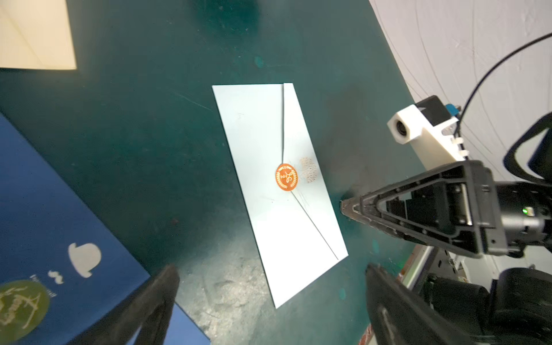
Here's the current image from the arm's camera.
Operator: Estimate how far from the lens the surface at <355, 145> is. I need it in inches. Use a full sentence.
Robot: The distance from the camera to the surface at <355, 145> comes out to 11.7 inches.
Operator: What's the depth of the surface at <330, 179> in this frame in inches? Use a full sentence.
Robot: The range from the camera to the surface at <330, 179> is 10.1 inches.
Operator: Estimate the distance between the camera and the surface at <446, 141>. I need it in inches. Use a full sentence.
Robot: In this image, the depth of the surface at <446, 141> is roughly 7.4 inches.
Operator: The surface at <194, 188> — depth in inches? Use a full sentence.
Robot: The estimated depth of the surface at <194, 188> from the camera is 6.7 inches.
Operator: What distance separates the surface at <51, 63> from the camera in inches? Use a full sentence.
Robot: The camera depth at the surface at <51, 63> is 5.5 inches.
